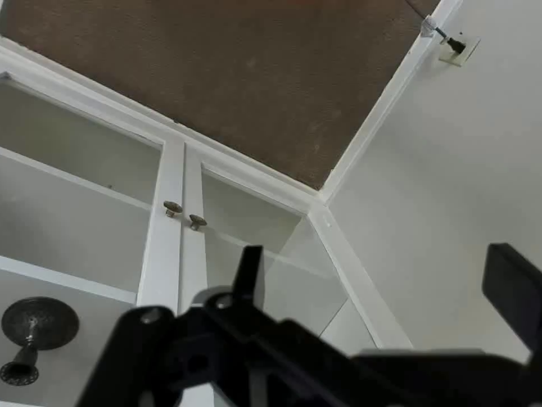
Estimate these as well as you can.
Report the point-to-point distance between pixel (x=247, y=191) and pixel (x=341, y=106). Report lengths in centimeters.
~32.4 centimeters
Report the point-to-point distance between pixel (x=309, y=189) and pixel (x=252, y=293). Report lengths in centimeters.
~103.1 centimeters
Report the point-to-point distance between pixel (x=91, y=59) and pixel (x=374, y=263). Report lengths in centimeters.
~74.5 centimeters
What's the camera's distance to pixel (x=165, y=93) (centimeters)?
~98.4 centimeters
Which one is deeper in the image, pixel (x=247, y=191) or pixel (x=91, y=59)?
pixel (x=247, y=191)
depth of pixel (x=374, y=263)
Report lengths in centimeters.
~83.0 centimeters
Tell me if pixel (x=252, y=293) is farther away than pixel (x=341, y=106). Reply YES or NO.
NO
